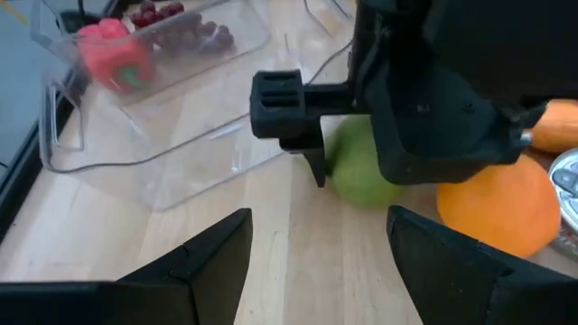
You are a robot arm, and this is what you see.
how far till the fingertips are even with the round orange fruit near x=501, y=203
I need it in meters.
Approx. 0.069 m.

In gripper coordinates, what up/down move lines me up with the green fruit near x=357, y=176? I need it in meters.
Go 0.026 m down.

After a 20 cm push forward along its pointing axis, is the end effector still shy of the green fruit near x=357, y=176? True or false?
False

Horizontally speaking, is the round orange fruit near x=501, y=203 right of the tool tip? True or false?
True

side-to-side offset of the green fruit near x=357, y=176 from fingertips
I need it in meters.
Best guess: 0.038 m to the right.

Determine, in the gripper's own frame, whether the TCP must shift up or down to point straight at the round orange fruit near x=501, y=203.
It's down.

